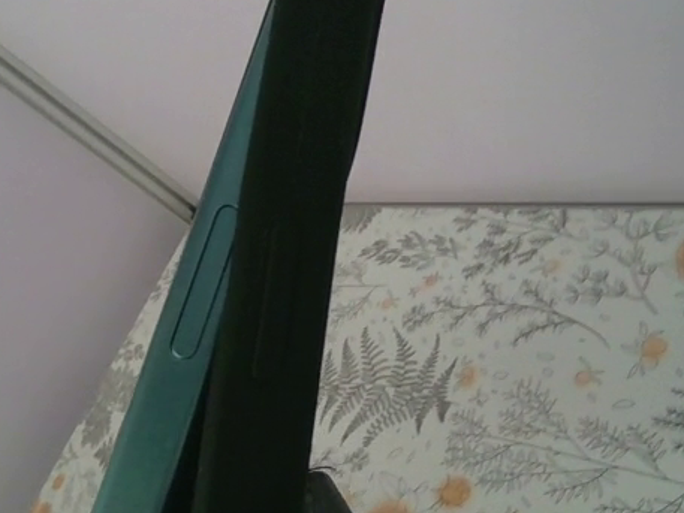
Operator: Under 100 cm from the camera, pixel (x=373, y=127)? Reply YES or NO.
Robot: YES
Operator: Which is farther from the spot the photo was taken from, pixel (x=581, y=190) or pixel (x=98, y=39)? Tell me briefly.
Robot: Checking pixel (x=581, y=190) against pixel (x=98, y=39), the farther from the camera turns out to be pixel (x=98, y=39).
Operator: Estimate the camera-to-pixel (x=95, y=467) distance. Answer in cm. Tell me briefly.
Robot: Seen from the camera, pixel (x=95, y=467) lies at a depth of 67.4 cm.
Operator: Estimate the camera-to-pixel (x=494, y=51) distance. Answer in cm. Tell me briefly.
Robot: From the lens, pixel (x=494, y=51) is about 39.2 cm away.
